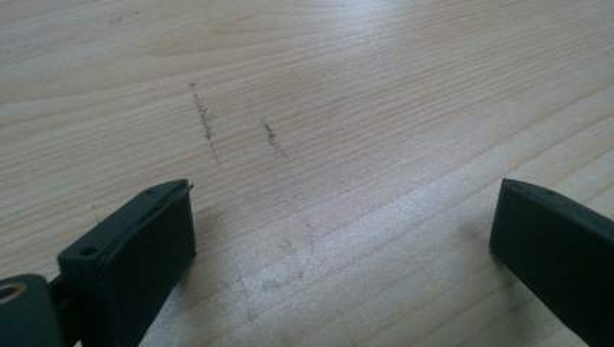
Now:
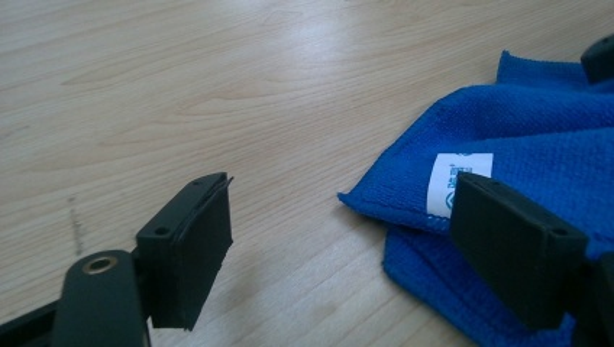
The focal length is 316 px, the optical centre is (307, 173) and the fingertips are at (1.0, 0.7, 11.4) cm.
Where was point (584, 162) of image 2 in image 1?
out of view
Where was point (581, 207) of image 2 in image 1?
out of view
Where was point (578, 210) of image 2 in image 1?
out of view
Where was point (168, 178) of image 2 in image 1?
[295, 68]
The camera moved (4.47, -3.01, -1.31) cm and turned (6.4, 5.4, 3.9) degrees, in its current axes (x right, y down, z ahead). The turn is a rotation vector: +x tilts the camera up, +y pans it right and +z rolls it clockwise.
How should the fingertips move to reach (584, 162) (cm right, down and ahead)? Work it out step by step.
Same point in image 1: out of view, so can't triangulate
Depth by eye ≈ 11.1 cm
Right of the camera = (x - centre x) · depth / focal length = (584 - 307) · 11.1 / 316 = 9.7 cm
Down from the camera = (y - centre y) · depth / focal length = (162 - 173) · 11.1 / 316 = -0.4 cm
From the fingertips = (right, down, depth) - fingertips = (9.7, -0.4, 11.1) - (1.0, 0.7, 11.4) = (8.7, -1.1, -0.3) cm
Is that point where the fingertips would close? no
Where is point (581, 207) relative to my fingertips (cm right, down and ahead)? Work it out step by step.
Same point in image 1: out of view, so can't triangulate
Depth by eye ≈ 9.9 cm
Right of the camera ≈ 8.7 cm
Down from the camera ≈ 1.1 cm
From the fingertips = (right, down, depth) - fingertips = (8.7, 1.1, 9.9) - (1.0, 0.7, 11.4) = (7.7, 0.4, -1.5) cm
Is that point where the fingertips would close? no
